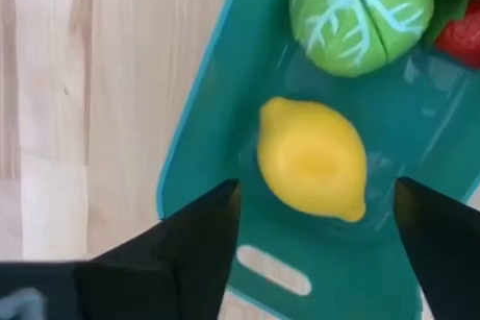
Q: Is the lemon small enough across to fit a 2 inches opening? (yes/no)
A: yes
Q: How far from the camera would you say the teal tub is?
A: It's roughly 5.7 inches from the lens.
